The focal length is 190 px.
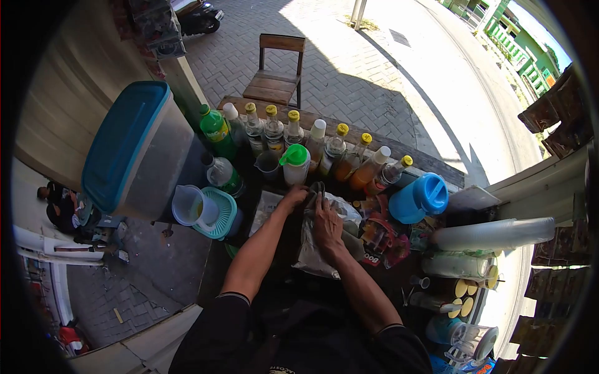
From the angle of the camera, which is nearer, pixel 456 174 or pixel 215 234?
pixel 215 234

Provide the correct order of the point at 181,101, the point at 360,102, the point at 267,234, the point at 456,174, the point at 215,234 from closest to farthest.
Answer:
the point at 267,234 → the point at 215,234 → the point at 181,101 → the point at 456,174 → the point at 360,102

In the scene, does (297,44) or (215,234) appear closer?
(215,234)

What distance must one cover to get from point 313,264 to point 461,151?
2.46 meters

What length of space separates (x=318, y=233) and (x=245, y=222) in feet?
0.90

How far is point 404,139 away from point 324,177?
1.59 metres

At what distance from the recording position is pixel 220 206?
49.8 cm

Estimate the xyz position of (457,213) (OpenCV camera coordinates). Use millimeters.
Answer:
(621, 99, 604)

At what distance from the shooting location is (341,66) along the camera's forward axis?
208.2cm

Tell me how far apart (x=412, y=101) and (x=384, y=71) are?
55.8cm

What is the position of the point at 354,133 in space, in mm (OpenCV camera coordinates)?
(167, -193, 634)

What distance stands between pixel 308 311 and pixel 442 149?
2284 mm

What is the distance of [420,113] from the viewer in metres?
1.96

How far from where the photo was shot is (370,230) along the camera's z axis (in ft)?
2.11

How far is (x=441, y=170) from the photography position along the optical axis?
2.070ft

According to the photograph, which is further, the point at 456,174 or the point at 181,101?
the point at 456,174

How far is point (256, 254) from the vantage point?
38.3cm

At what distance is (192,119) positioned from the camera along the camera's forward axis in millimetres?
584

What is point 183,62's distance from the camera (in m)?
0.36

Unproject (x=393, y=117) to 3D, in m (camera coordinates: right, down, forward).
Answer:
(0.989, -0.808, 1.914)

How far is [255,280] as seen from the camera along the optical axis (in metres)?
0.35

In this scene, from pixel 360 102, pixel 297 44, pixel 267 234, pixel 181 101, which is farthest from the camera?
pixel 360 102

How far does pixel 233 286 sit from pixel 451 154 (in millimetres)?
2468
